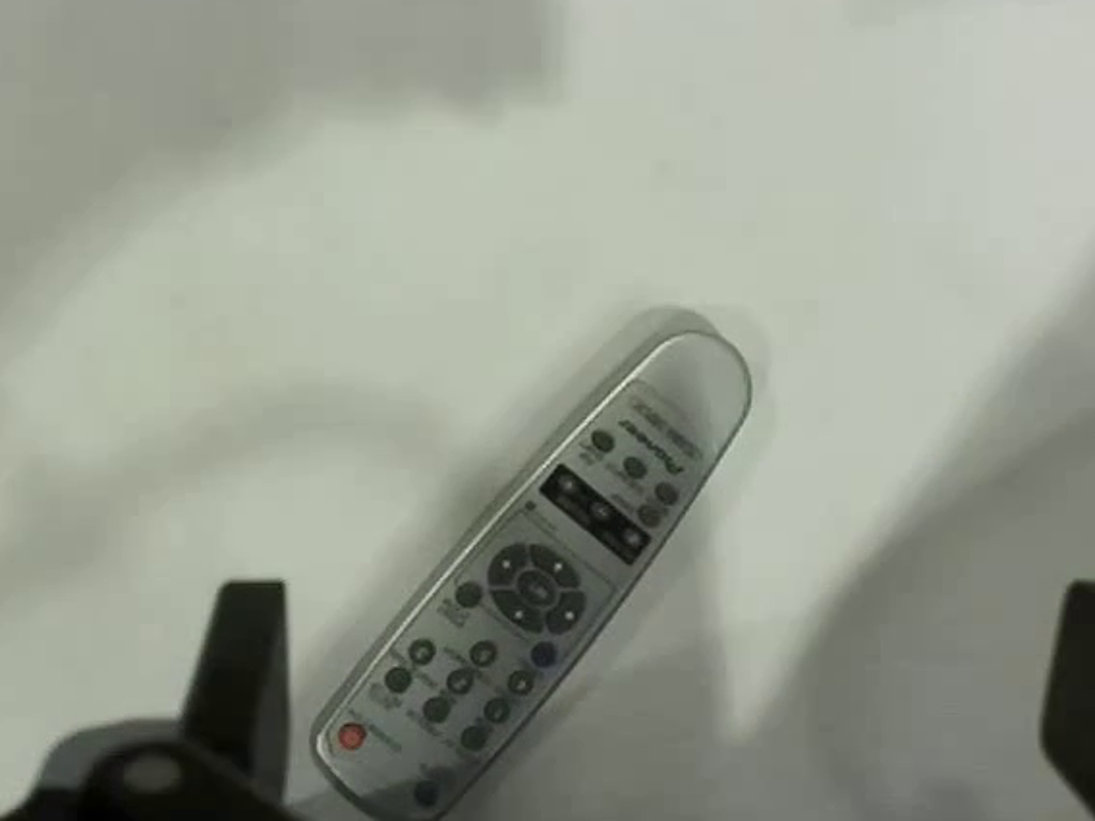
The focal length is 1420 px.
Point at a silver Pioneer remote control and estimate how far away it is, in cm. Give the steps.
Position in the image: (533, 582)
Edge pixels: (349, 805), (732, 347)
Apparent size = √((732 − 349)² + (805 − 347)²) = 597 px
Actual size ≈ 16.9 cm
Distance from the camera = focal length × actual size ÷ apparent size = 1420 × 16.9 ÷ 597 = 40.2 cm
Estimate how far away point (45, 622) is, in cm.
40.1
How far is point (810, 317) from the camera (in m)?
0.419
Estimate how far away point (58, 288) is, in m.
0.390
